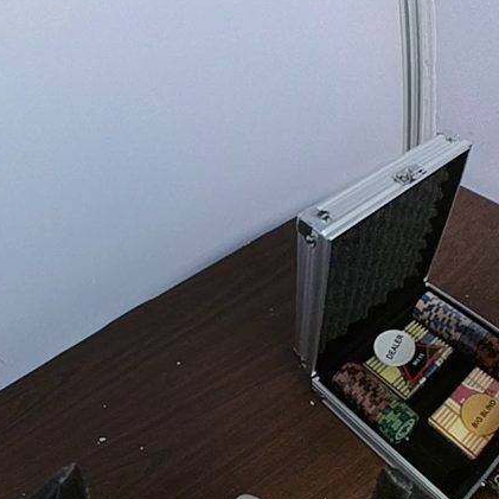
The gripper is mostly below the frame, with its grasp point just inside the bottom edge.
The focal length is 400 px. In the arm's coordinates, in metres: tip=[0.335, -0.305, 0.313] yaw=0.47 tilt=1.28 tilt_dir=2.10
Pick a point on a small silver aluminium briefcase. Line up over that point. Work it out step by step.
Small silver aluminium briefcase: pixel (369, 241)
Spot straight below the gripper: below the image
Gap right in the image ~ 0.102 m
Gap up in the image ~ 0.242 m
Image right, in the arm's axes = (cos(yaw), sin(yaw)) = (cos(0.47), sin(0.47)) = (0.892, 0.453)
Image up, in the arm's axes = (-sin(yaw), cos(yaw)) = (-0.453, 0.892)
Move = gap right * image right + gap up * image up = 0.102 * (0.892, 0.453) + 0.242 * (-0.453, 0.892) = (-0.019, 0.262) m
Target = tip + move = (0.335, -0.305) + (-0.019, 0.262) = (0.316, -0.043) m
Length of the move = sqrt((-0.019)**2 + 0.262**2) = 0.263 m
Lined up before the move (within 0.02 m)? 0.263 >= 0.02, so no
